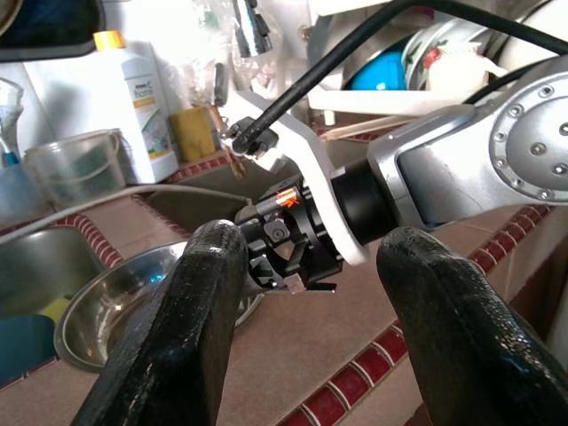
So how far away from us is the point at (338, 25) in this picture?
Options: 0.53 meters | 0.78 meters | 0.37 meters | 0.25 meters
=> 0.78 meters
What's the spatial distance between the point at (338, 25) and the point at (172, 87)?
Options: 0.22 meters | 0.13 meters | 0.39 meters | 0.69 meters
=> 0.39 meters
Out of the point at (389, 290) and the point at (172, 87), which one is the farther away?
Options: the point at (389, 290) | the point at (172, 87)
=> the point at (172, 87)
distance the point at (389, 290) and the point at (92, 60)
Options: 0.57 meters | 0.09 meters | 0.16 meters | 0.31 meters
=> 0.57 meters
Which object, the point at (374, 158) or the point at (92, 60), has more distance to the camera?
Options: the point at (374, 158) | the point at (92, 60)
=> the point at (92, 60)
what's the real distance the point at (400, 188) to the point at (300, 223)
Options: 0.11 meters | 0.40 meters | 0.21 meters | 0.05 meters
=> 0.05 meters
